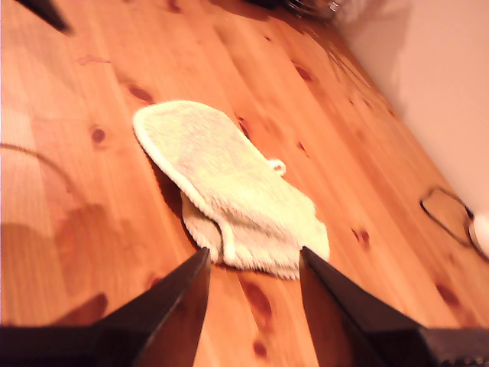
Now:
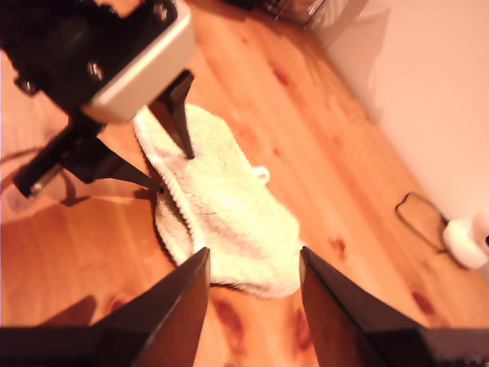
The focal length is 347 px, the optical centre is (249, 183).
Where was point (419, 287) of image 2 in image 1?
[443, 280]
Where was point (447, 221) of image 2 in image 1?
[473, 215]
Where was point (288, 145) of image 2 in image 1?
[312, 139]
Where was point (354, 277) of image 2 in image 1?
[378, 266]
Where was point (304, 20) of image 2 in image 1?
[327, 17]
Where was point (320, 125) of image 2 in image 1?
[343, 120]
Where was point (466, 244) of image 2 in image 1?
out of view
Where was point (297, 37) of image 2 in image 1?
[320, 34]
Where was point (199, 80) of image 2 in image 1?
[225, 78]
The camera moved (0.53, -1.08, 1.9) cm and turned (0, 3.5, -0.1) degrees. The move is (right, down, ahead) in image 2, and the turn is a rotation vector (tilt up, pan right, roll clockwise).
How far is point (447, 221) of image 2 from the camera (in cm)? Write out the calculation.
In image 1: (473, 215)
Lens distortion: small
Without the rotation = (473, 215) rotated by (0, -3.5, 0.1) degrees = (444, 214)
Disparity in y = 214 - 221 = -7 px, too small to triangulate
Depth: about 62.4 cm
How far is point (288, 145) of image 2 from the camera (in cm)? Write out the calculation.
In image 1: (312, 139)
Lens distortion: small
Without the rotation = (312, 139) rotated by (0, -3.5, 0.1) degrees = (290, 139)
Disparity in y = 139 - 145 = -6 px, too small to triangulate
Depth: about 50.5 cm
